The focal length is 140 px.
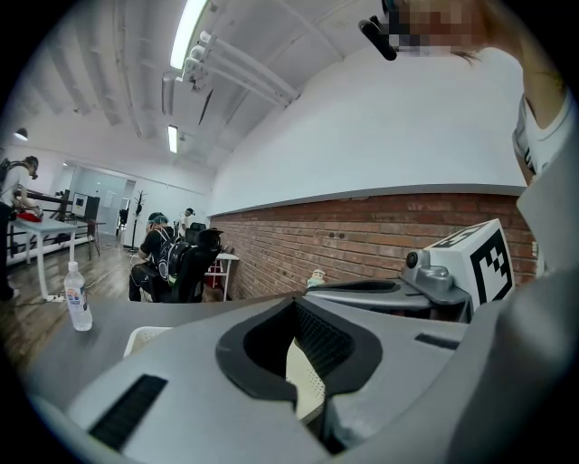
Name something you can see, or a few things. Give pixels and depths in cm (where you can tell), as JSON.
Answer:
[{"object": "long brick wall", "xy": [363, 243], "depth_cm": 71.3}, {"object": "white work table", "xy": [40, 228]}]

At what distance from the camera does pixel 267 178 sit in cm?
137.4

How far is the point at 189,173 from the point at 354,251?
16.793ft

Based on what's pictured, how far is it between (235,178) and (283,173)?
1.480 meters

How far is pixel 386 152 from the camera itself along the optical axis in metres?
0.552

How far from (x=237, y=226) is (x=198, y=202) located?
2.997 meters

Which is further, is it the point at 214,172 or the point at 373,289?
the point at 214,172

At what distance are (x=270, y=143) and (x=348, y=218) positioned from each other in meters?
1.349

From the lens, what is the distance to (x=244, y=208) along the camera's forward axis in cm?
173.1

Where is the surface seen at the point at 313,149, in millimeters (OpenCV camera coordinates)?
(169, -617, 946)

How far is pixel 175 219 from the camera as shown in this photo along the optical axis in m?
3.504

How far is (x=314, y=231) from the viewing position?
38.64 inches

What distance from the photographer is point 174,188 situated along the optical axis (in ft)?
11.200

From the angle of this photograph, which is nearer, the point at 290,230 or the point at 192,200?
the point at 290,230

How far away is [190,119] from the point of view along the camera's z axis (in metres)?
1.703

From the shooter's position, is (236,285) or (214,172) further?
(214,172)

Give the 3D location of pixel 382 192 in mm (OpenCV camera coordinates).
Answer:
(461, -191, 608)

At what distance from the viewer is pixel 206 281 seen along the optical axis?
243.7 cm
